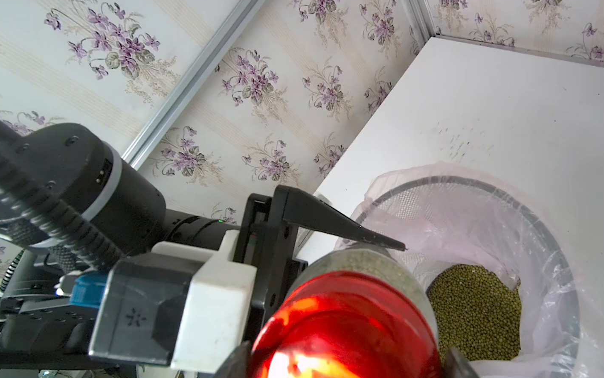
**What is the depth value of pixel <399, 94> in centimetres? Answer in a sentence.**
I'd estimate 76.1 centimetres.

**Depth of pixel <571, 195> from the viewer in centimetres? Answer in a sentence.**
The depth is 41.2 centimetres.

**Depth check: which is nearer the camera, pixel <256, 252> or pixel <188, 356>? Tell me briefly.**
pixel <188, 356>

